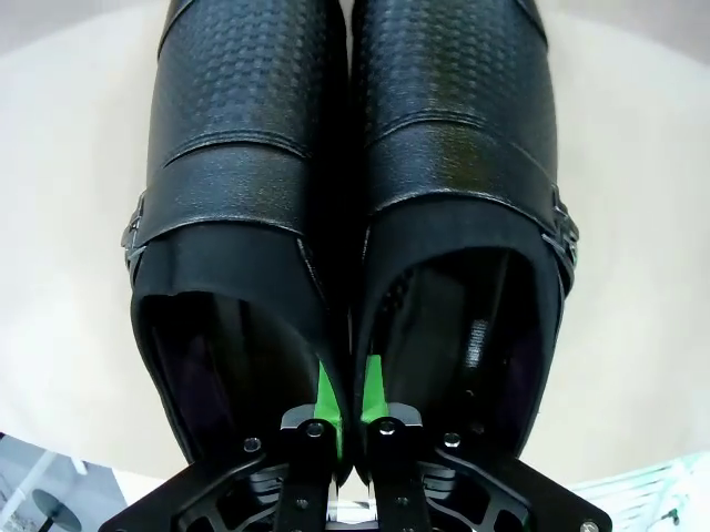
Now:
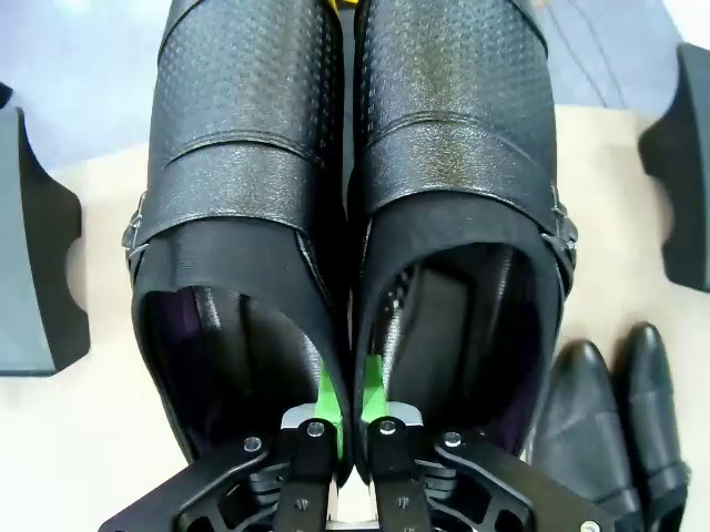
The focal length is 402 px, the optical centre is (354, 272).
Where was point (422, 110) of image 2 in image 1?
moved
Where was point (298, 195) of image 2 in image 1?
moved
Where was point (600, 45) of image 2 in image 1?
out of view
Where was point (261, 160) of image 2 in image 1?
moved
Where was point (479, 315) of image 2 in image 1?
moved
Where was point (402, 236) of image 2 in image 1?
moved
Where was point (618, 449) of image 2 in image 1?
out of view
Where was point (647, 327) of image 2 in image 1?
out of view
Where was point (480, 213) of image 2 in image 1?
moved
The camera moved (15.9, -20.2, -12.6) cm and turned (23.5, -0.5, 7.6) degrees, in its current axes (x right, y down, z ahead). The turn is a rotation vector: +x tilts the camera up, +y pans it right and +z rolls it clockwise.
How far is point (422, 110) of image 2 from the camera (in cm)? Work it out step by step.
Match in image 1: it moved, so can't triangulate
Depth ≈ 11.9 cm
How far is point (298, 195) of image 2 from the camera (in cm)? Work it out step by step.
Match in image 1: it moved, so can't triangulate
Depth ≈ 11.7 cm
